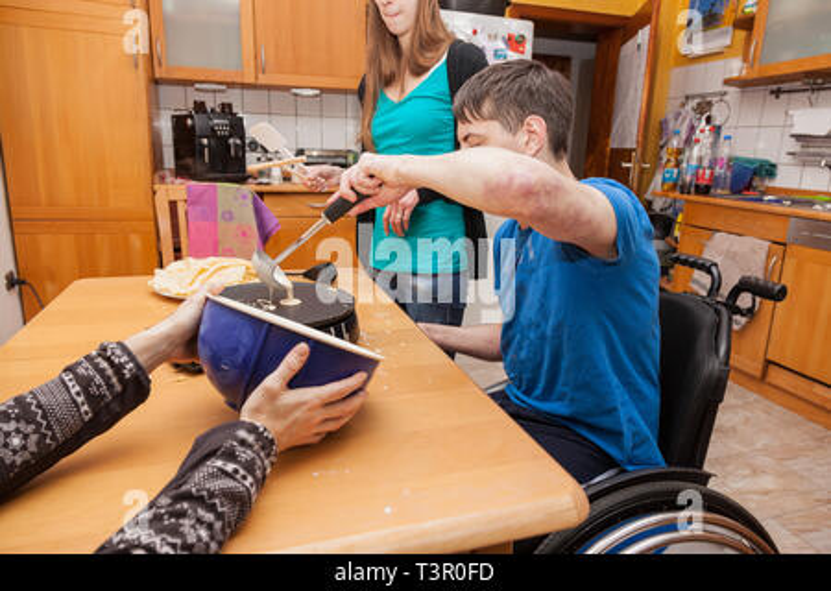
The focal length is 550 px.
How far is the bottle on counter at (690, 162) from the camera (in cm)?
318.8
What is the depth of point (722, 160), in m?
3.215
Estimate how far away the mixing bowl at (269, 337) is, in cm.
57.2
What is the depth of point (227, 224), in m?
1.999
